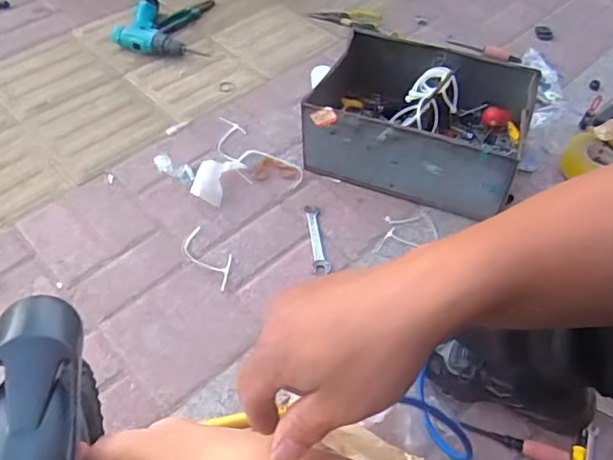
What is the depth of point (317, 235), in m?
1.02
